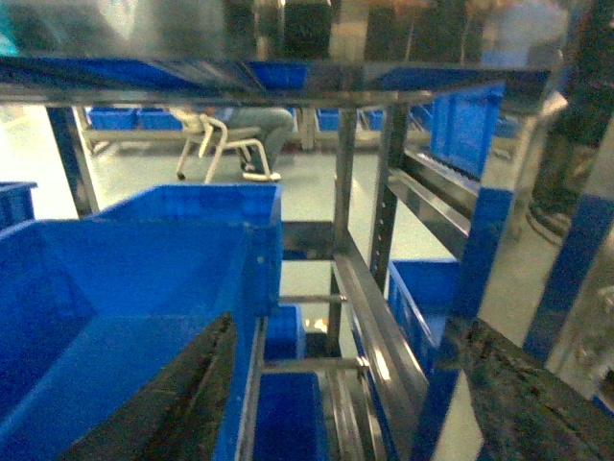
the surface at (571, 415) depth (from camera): 7.0 centimeters
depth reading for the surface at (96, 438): 6.2 centimeters
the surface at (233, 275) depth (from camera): 41.7 centimeters
